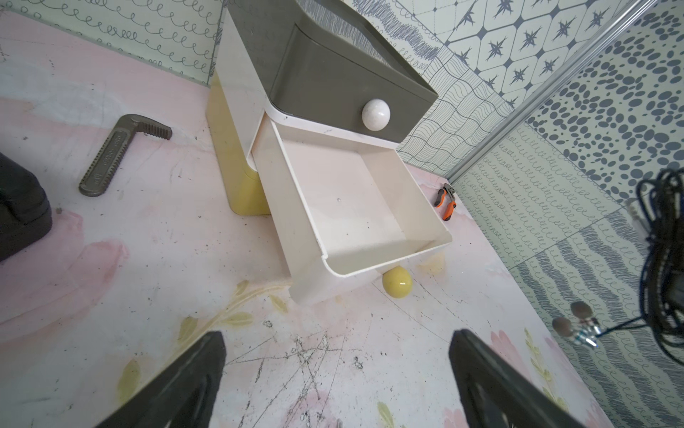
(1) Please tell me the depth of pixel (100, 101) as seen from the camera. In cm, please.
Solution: 29 centimetres
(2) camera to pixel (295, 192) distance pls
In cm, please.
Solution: 19 centimetres
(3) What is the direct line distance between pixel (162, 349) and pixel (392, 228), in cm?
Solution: 27 centimetres
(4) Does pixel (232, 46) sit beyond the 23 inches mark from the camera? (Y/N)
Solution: N
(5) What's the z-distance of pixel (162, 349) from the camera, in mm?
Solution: 192 millimetres
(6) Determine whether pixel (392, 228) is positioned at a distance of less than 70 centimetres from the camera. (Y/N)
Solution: Y
